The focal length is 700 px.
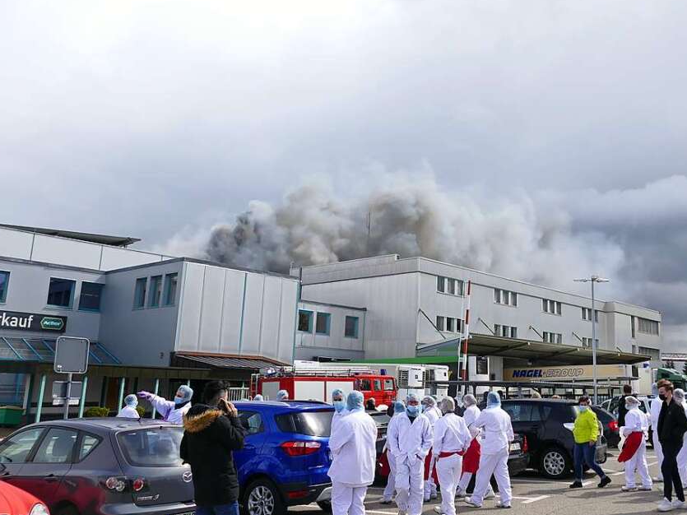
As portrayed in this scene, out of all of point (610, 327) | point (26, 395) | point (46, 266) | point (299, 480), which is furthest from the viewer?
point (610, 327)

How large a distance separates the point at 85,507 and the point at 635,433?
9703 millimetres

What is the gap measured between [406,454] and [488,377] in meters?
22.2

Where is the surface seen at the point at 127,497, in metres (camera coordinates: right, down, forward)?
(-2.18, 2.42, 7.15)

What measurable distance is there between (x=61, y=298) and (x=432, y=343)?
70.6 ft

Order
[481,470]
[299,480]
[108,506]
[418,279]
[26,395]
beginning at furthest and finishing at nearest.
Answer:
[418,279]
[26,395]
[481,470]
[299,480]
[108,506]

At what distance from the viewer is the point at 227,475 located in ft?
20.2

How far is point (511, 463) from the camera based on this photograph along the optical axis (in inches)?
563

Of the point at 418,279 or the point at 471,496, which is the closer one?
the point at 471,496

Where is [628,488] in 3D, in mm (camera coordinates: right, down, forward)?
(5221, 4219, 12773)

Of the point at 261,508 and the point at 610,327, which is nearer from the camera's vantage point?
the point at 261,508

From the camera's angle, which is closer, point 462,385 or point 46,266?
point 462,385

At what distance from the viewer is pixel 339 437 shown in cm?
794

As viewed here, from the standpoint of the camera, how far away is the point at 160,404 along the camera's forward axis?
13067 mm

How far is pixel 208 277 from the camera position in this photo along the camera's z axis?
2906 cm

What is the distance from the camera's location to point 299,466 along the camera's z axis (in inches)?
363

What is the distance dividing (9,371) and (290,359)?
11.3 metres

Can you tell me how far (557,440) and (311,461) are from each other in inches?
287

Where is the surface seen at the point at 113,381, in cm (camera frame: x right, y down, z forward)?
(-1035, 557, 3170)

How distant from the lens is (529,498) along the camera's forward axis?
11788 millimetres

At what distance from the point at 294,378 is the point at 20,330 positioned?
16.0 m

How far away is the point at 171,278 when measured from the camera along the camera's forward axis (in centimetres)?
2934

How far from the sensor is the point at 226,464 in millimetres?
6167
